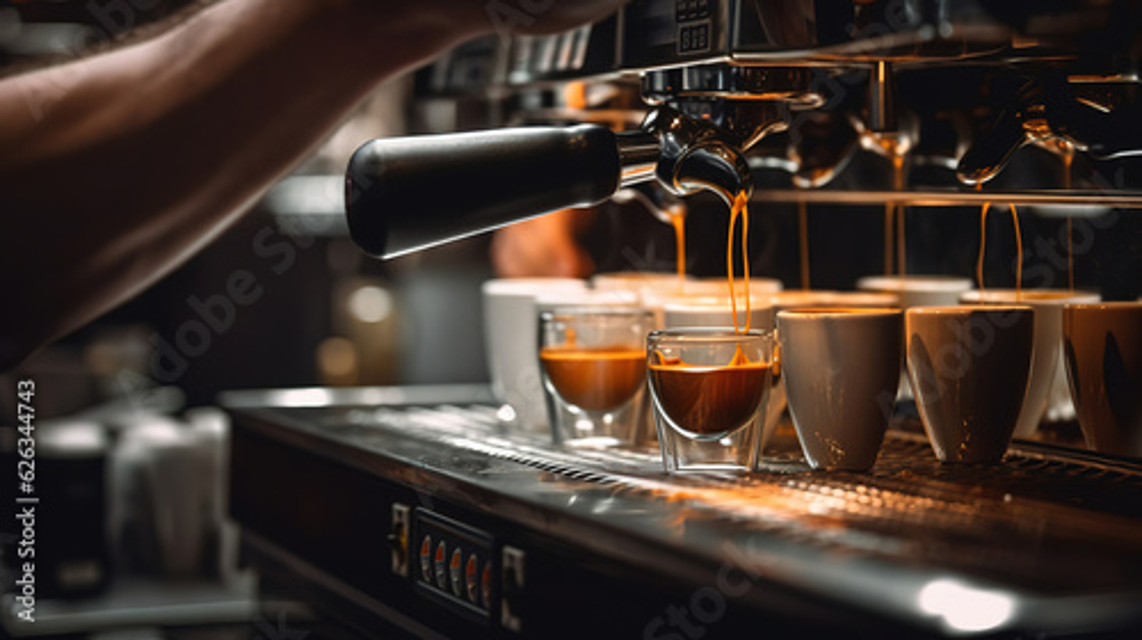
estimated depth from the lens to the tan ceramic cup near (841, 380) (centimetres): 104.1
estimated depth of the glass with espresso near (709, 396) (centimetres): 103.4
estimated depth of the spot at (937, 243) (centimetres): 119.3
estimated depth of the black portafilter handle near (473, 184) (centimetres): 98.3
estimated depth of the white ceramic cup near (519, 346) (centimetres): 127.6
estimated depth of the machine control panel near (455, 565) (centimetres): 102.9
